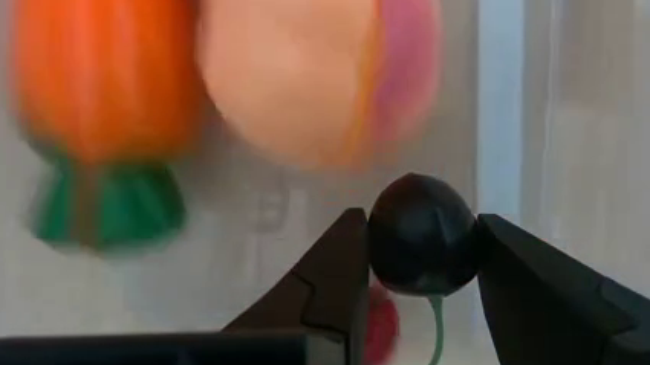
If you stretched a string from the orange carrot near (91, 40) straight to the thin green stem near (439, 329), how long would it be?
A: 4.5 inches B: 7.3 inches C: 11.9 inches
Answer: A: 4.5 inches
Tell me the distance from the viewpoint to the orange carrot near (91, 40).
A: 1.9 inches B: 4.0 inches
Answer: B: 4.0 inches
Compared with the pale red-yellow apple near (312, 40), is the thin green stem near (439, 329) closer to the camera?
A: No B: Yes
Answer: A: No
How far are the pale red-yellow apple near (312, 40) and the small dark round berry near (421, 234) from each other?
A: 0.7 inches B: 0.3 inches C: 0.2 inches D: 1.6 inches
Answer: D: 1.6 inches
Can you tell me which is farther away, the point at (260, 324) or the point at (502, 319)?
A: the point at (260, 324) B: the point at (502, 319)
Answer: B: the point at (502, 319)
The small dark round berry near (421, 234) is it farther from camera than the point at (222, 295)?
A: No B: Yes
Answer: A: No
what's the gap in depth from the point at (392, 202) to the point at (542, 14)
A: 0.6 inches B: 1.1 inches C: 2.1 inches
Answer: B: 1.1 inches
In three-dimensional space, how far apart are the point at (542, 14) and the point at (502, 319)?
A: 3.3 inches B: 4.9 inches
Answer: A: 3.3 inches
